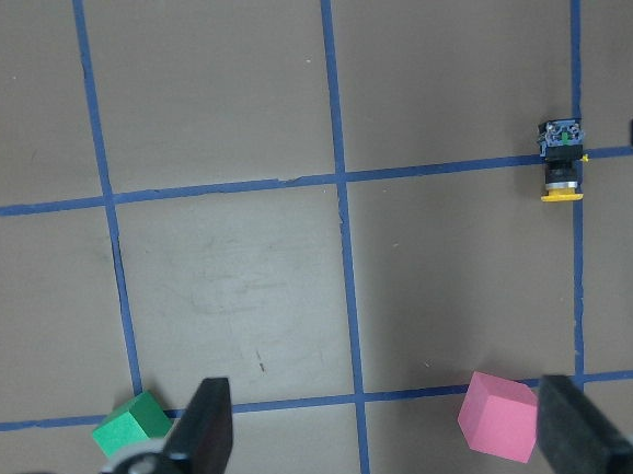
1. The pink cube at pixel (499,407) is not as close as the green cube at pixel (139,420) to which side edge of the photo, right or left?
left
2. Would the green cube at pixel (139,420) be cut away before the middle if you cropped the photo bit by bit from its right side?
no
